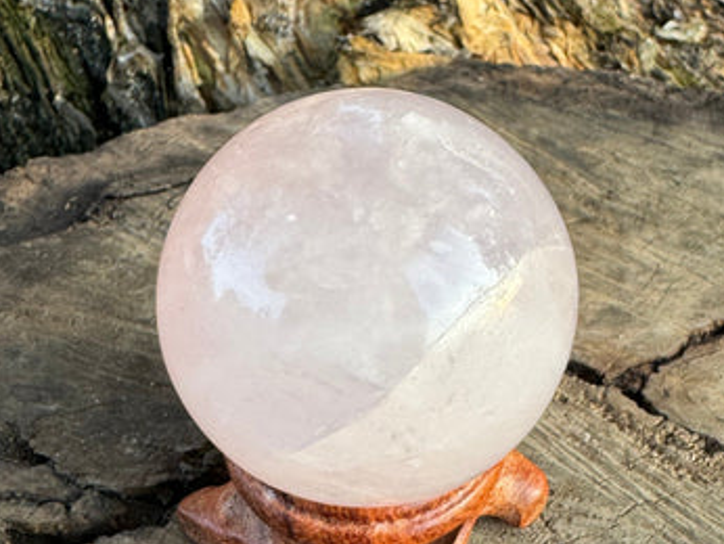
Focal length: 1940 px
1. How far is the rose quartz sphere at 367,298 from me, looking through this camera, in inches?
10.6in.
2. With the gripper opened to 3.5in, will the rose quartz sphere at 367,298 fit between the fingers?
Yep.
